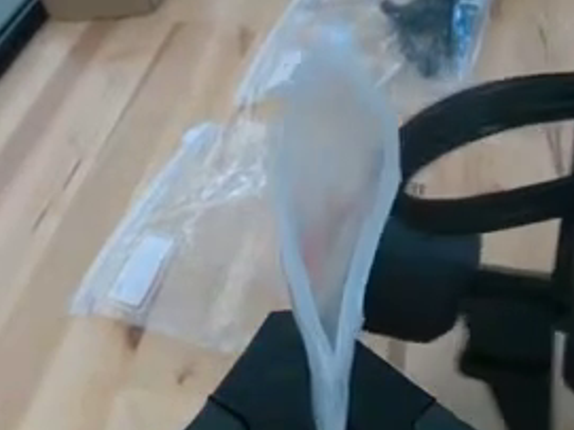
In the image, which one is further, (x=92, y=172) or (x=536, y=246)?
(x=92, y=172)

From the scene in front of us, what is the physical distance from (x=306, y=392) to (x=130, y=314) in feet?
0.950

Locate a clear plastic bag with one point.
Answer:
(329, 183)

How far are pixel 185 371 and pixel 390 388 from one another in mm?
260

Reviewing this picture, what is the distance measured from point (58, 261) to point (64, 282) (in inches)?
0.78

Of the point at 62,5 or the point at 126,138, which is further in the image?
the point at 62,5

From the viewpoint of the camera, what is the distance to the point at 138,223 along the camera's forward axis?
40.3 centimetres

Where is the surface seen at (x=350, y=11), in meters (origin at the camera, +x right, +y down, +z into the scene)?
(0.046, -0.150, 0.516)

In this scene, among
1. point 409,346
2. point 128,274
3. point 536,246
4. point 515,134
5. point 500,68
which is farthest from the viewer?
point 500,68

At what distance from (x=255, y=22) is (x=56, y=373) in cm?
32.5

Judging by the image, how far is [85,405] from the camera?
32.2cm

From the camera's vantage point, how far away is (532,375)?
0.739 ft

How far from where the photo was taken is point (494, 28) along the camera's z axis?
47.6 cm

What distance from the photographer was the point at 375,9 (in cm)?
50.5

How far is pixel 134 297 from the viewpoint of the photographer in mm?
361

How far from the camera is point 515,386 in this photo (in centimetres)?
22.9

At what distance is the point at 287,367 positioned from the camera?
8.4cm

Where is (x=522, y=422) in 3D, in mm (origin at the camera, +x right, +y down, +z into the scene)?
(79, 70, 235)
